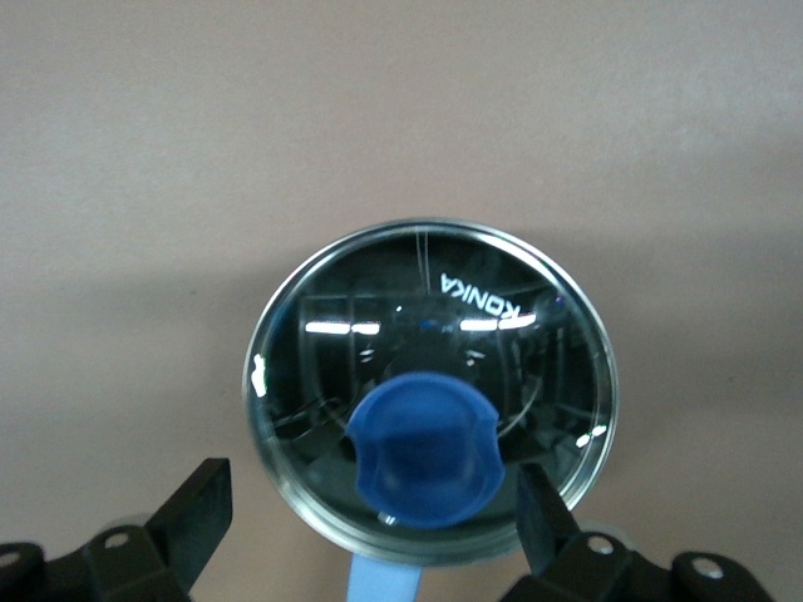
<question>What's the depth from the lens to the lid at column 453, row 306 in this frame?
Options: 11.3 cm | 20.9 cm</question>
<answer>20.9 cm</answer>
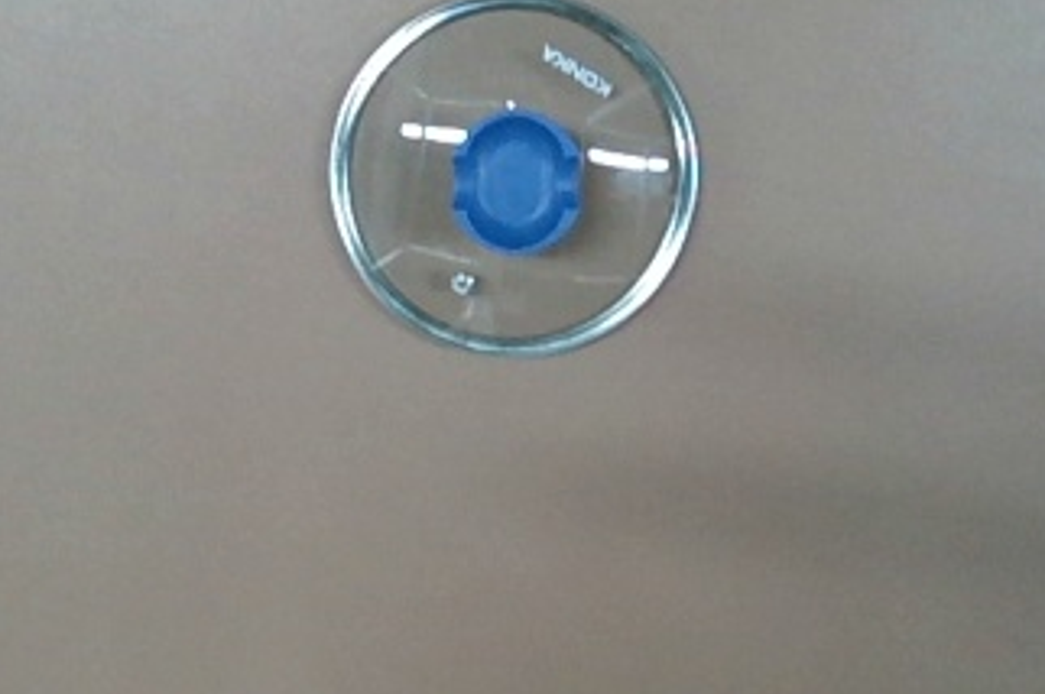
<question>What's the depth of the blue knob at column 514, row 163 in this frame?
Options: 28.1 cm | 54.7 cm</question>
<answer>54.7 cm</answer>
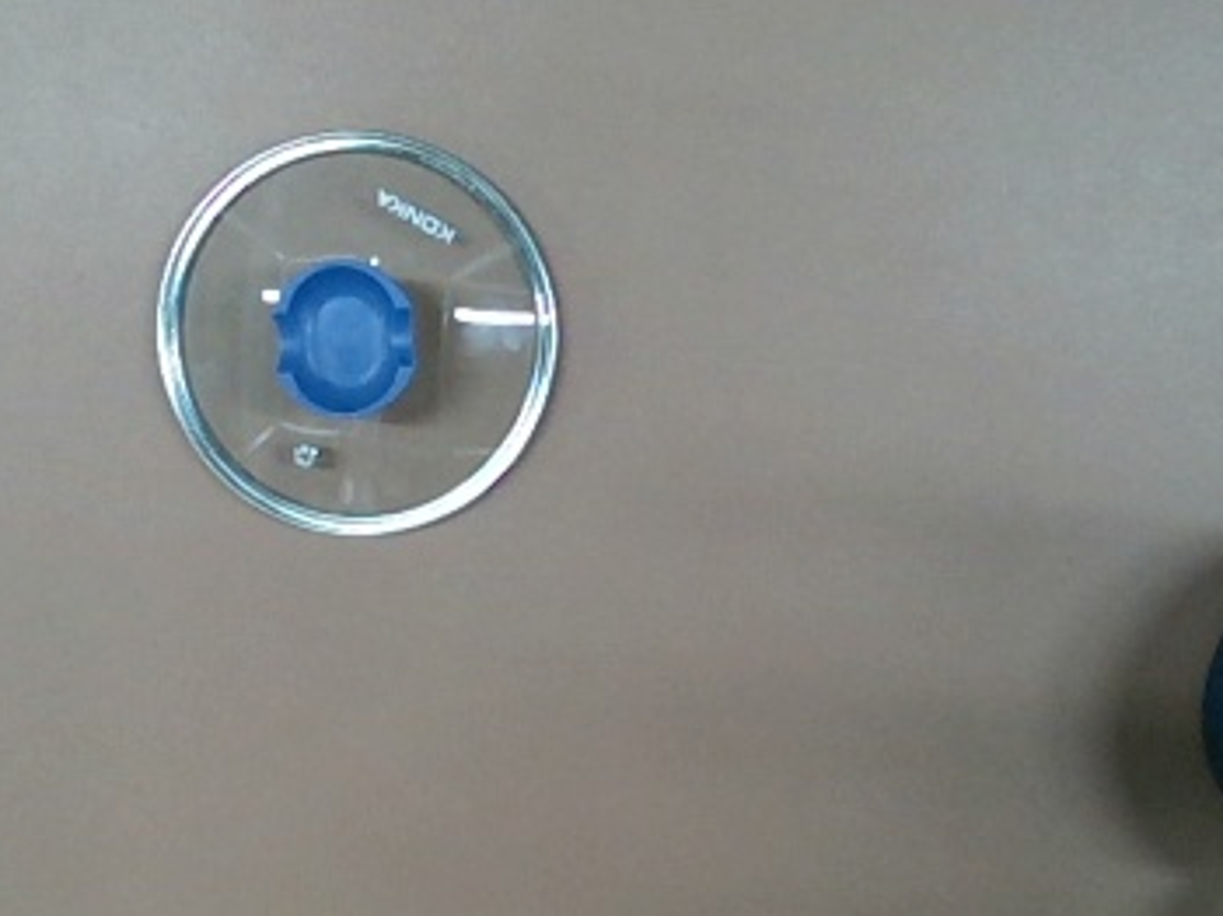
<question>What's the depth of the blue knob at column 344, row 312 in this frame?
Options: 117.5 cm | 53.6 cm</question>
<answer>53.6 cm</answer>
